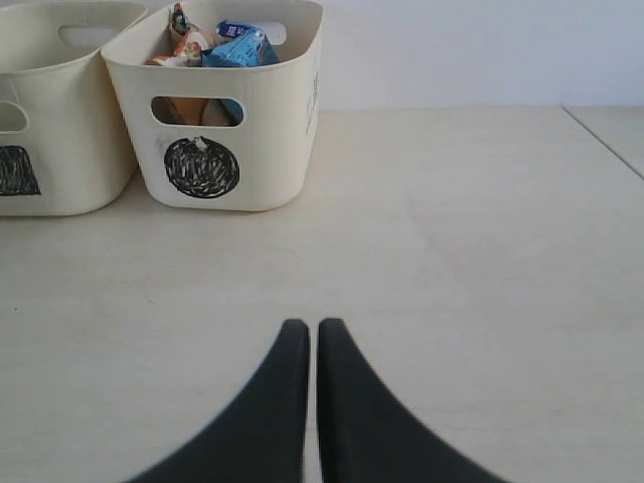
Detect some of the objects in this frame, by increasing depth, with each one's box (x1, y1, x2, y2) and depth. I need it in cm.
white plastic bin: [0, 1, 147, 215], 43.4 cm
white plastic bin: [103, 1, 323, 211], 43.8 cm
blue snack bag: [202, 25, 280, 67], 47.9 cm

